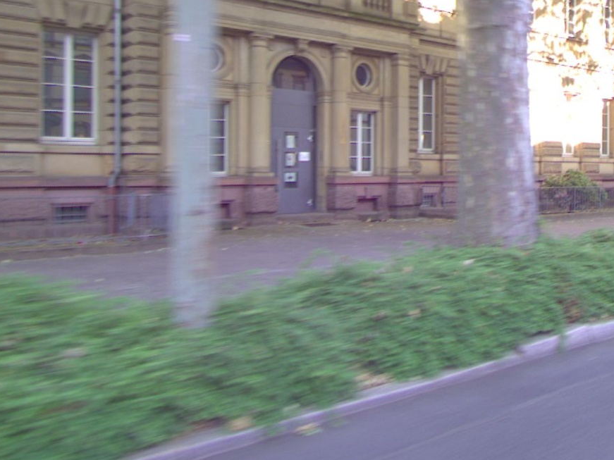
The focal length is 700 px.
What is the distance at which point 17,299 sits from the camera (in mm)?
8232

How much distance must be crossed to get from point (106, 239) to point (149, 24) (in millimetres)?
4410

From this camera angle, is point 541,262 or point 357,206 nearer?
point 541,262

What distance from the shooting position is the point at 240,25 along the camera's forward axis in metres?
15.9

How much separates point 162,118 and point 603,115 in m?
18.6

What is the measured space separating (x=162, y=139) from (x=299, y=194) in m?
3.93

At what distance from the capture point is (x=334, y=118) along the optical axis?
58.1 feet

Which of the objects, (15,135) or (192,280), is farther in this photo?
(15,135)

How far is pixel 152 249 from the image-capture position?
12101mm

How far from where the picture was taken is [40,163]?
14888 mm

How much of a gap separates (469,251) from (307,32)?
11515mm

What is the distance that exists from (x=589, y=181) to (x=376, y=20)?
28.0 feet

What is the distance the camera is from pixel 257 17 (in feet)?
52.8

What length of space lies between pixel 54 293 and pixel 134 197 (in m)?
6.83

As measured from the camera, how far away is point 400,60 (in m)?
18.7

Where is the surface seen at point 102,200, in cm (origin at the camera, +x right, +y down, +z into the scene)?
(-420, -63, 1535)

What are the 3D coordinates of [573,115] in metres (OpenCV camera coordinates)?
(10.09, -4.13, 25.26)

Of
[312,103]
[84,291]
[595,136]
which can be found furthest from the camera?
[595,136]

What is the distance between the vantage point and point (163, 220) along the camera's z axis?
12.8 meters

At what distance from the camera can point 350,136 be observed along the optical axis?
18265 millimetres

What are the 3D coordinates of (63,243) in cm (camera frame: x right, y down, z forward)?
(-371, 17, 1154)

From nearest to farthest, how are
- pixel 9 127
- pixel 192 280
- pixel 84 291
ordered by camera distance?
pixel 84 291 < pixel 192 280 < pixel 9 127

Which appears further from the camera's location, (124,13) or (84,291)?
(124,13)
